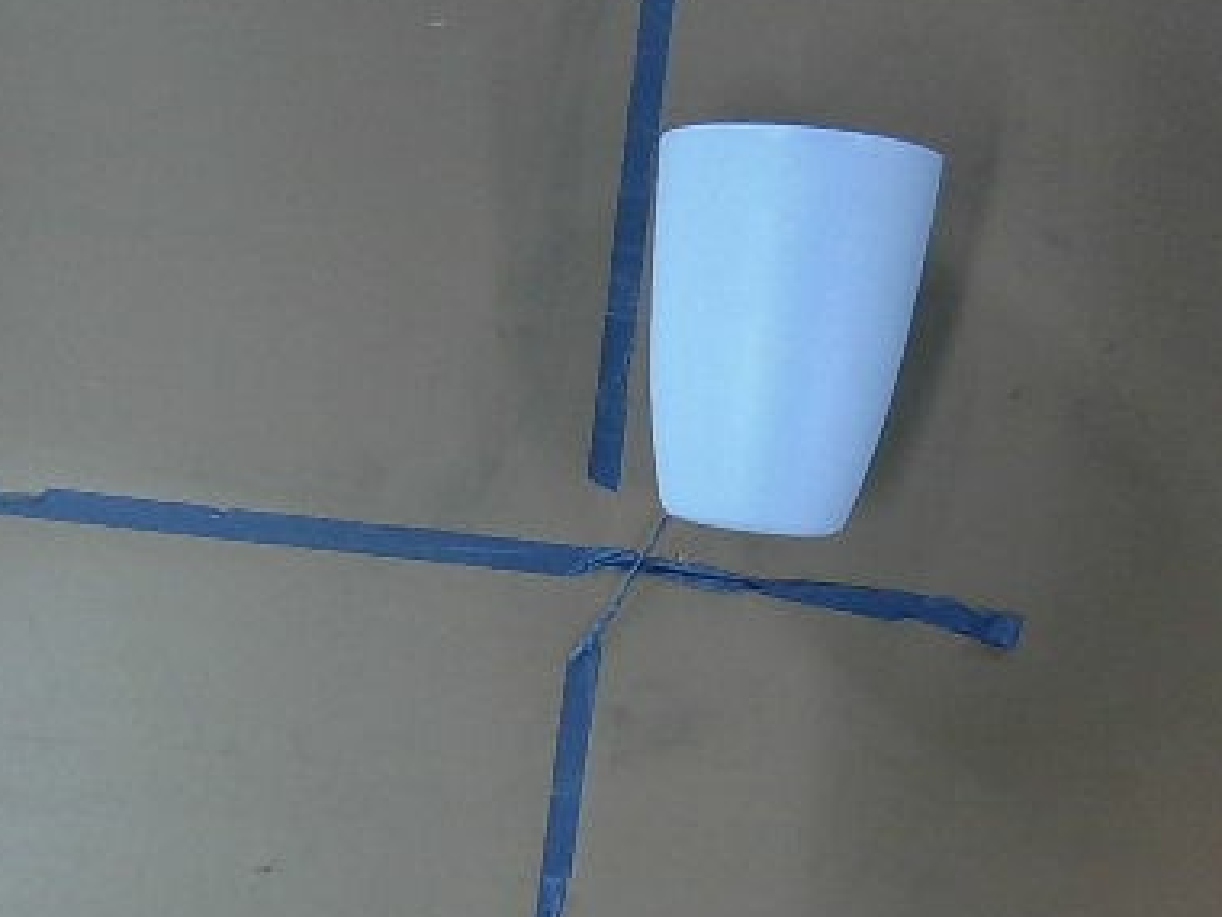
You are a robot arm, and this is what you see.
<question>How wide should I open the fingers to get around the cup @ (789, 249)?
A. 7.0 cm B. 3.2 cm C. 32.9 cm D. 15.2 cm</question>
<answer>A</answer>
